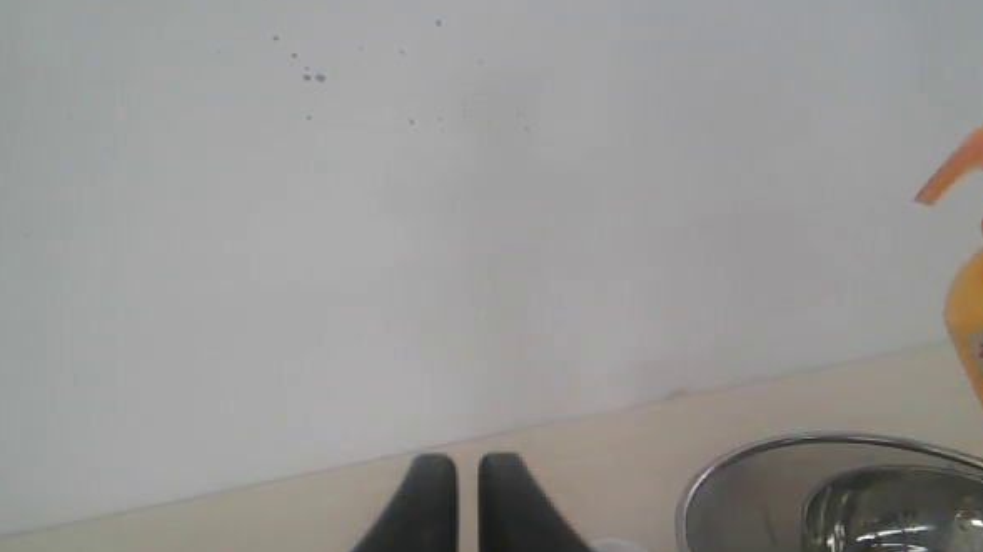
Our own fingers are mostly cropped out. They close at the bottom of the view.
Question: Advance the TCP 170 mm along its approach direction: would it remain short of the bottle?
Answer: Yes

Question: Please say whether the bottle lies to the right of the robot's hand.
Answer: Yes

